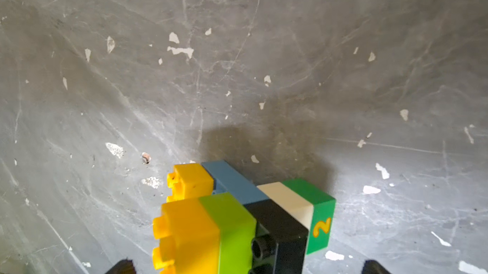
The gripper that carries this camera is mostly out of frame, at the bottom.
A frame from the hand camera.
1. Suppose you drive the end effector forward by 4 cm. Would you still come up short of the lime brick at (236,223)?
no
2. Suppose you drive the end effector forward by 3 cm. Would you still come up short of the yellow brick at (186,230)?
no
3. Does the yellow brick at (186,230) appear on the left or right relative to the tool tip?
left
